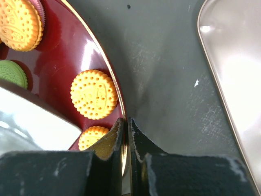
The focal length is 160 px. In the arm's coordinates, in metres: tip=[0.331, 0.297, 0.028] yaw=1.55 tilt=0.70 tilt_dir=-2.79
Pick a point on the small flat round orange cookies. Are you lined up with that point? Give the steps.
Small flat round orange cookies: at (94, 94)
Spot straight below the gripper: (129, 117)
Error right in the picture ≈ -0.027 m
Error up in the picture ≈ 0.025 m
Picture right, in the arm's axes = (cos(yaw), sin(yaw)) = (cos(1.55), sin(1.55)) = (0.021, 1.000)
Picture up, in the arm's axes = (-sin(yaw), cos(yaw)) = (-1.000, 0.021)
Move = error right × picture right + error up × picture up = -0.027 × (0.021, 1.000) + 0.025 × (-1.000, 0.021) = (-0.026, -0.026) m
New position = tip + move = (0.331, 0.297) + (-0.026, -0.026) = (0.305, 0.271) m
Distance to move = √((-0.026)² + (-0.026)²) = 0.037 m
Lined up (within 0.02 m)? 0.037 ≥ 0.02, so no
